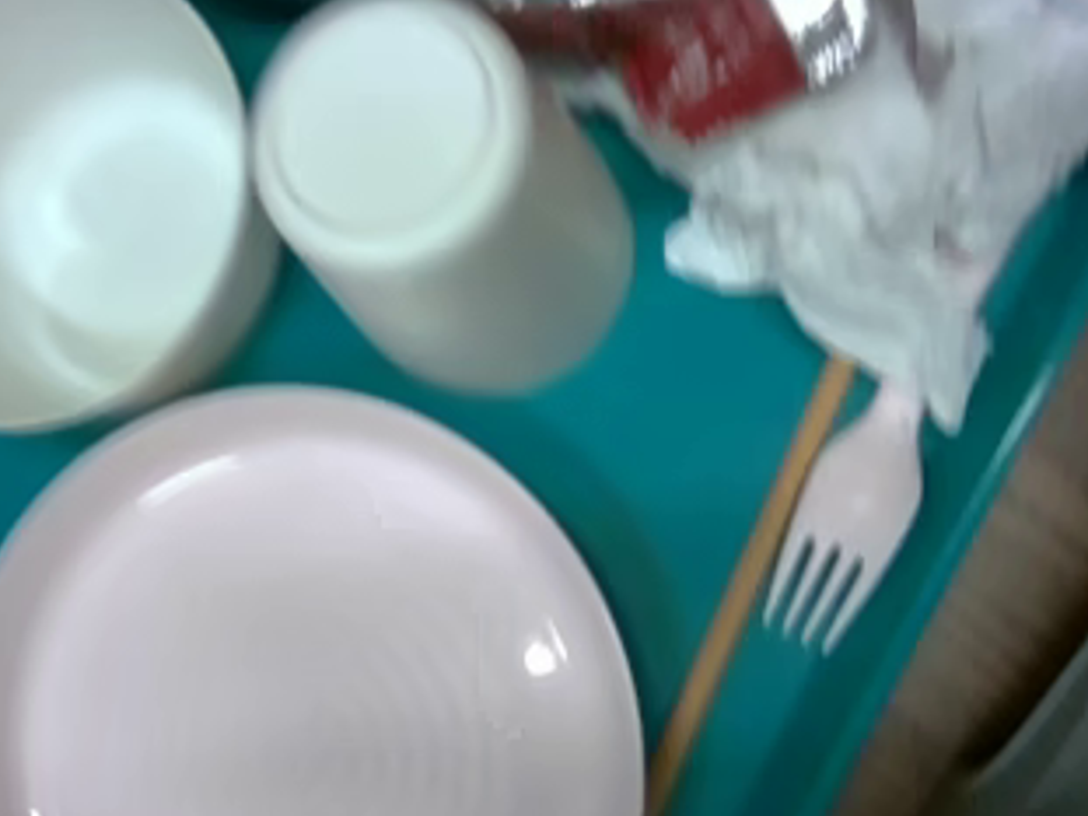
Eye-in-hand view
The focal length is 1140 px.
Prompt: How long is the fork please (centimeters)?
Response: 6.4

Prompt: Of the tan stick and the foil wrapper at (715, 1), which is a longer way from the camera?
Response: tan stick

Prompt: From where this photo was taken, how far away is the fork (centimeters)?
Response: 26.5

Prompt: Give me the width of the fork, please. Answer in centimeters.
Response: 2.4

